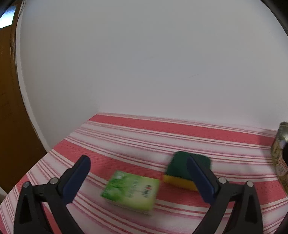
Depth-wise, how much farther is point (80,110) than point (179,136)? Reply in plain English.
About 0.196 meters further away.
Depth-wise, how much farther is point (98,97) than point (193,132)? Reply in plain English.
About 0.118 meters further away.
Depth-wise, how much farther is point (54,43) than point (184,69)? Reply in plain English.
About 0.080 meters further away.
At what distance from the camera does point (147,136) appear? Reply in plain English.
The depth is 0.352 meters.
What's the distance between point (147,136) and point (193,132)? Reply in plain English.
0.144 meters or so.
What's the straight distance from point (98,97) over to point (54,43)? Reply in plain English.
Best guess: 0.444 meters.
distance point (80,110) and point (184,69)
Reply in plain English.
0.506 meters or so.
